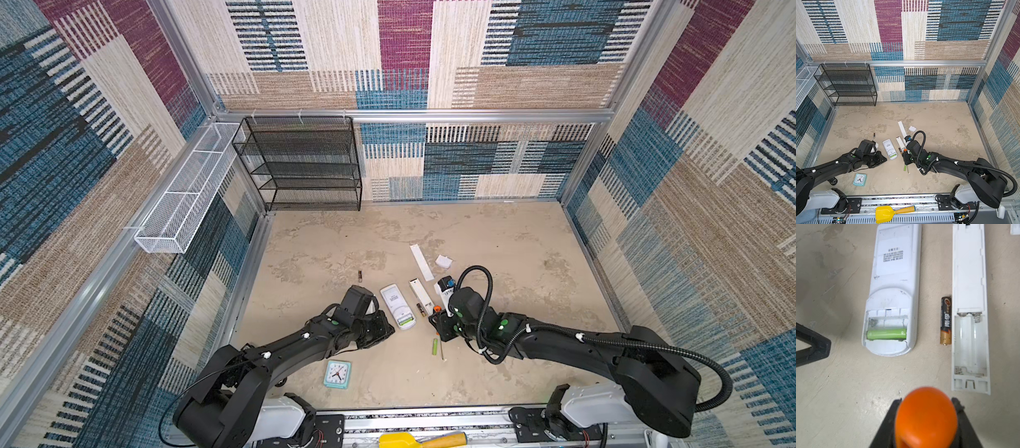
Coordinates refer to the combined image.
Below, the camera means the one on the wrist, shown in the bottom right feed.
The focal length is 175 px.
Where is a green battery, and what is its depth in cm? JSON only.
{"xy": [886, 333], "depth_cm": 17.5}
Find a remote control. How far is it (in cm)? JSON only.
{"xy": [894, 266], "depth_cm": 19.0}
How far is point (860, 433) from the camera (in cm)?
17.4
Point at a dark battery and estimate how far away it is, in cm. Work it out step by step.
Pixel: (946, 321)
Opposite edges: (945, 345), (946, 296)
Size in pixels = sqrt((946 - 945)^2 + (345 - 296)^2) = 49 px
Actual size ≈ 4.4 cm
Depth = focal length * actual size / size in pixels = 175 * 4.4 / 49 = 15.7 cm
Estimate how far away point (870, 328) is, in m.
0.185
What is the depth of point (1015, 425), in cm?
13.7
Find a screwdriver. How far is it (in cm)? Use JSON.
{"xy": [926, 427], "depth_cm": 5.9}
